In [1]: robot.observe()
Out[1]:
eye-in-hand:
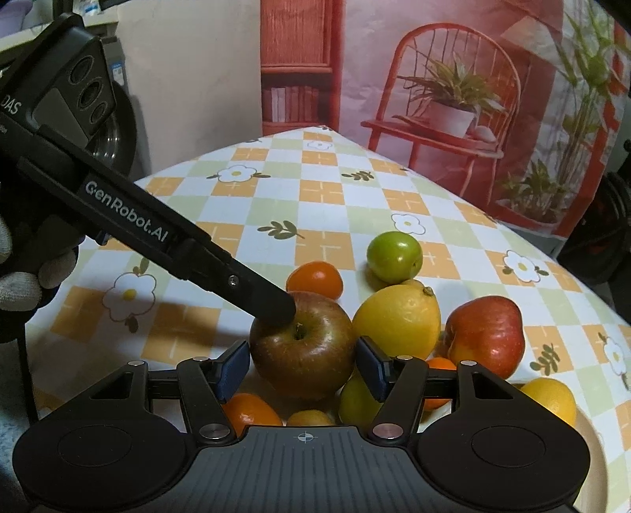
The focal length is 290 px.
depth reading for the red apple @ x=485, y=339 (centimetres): 15.4
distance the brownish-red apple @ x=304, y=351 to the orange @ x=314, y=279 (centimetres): 8.8
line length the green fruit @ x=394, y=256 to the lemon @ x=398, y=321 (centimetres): 8.1
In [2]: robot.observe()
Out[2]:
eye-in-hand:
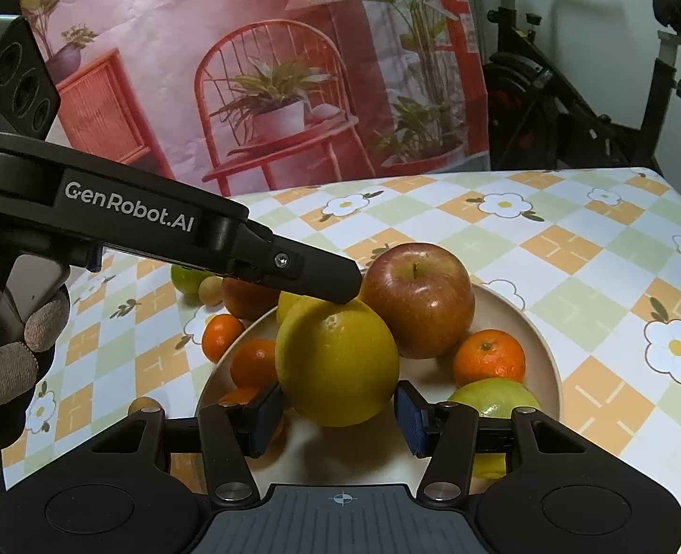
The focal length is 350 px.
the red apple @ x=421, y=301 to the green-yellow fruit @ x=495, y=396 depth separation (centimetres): 4.6
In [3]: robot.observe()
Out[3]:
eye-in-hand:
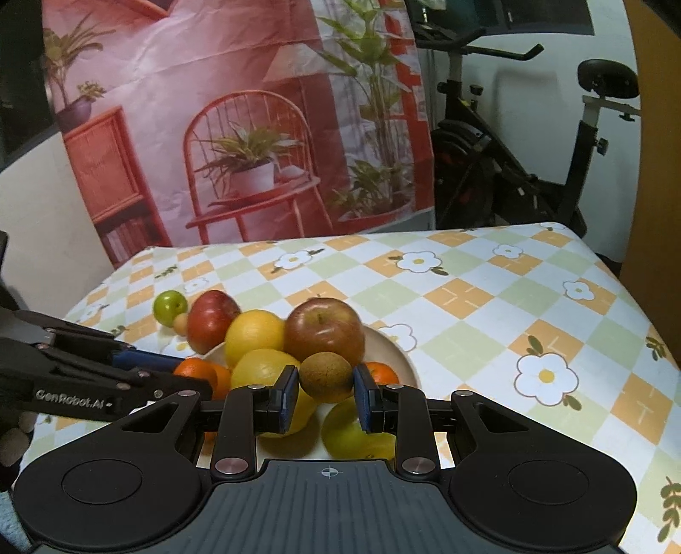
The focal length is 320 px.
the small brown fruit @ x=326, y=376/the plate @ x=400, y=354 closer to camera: small brown fruit
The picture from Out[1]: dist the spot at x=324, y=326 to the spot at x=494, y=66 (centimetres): 86.3
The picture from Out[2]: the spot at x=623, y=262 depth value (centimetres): 21.5
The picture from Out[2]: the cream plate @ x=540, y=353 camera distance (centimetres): 15.6
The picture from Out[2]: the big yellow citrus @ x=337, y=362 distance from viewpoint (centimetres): 11.7
